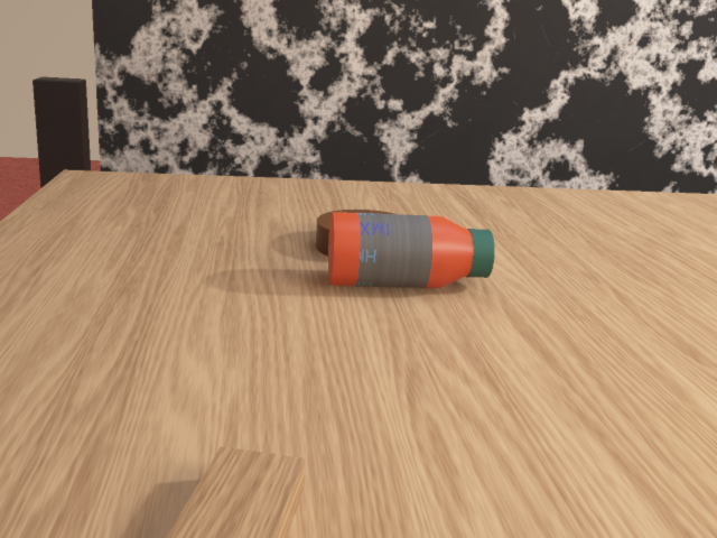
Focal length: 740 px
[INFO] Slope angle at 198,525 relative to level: 0°
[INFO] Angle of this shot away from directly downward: 71°
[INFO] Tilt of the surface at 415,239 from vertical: 36°
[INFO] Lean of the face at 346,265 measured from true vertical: 7°
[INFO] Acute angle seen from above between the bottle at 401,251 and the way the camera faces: 83°
